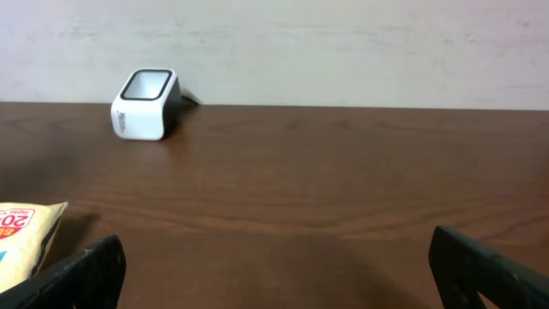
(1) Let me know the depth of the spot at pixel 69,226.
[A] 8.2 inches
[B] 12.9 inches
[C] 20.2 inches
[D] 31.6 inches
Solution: [B]
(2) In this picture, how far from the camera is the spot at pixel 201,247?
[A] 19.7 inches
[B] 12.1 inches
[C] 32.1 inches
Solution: [B]
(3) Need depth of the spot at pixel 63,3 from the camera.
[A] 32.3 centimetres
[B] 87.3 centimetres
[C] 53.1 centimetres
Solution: [C]
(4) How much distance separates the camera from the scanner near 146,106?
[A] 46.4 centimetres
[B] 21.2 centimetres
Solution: [A]
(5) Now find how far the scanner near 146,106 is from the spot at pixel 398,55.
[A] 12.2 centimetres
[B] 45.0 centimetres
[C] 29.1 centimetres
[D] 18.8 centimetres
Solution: [B]
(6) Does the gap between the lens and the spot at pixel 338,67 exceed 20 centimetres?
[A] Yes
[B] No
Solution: [A]
